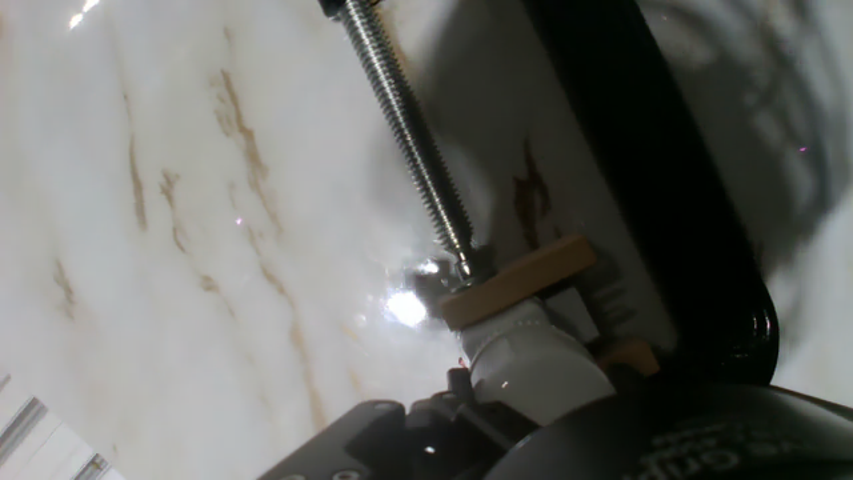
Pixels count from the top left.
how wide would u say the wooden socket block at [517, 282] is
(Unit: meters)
0.016 m
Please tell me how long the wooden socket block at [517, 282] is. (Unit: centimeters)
6.9 cm
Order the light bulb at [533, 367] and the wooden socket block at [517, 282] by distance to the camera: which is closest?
The light bulb
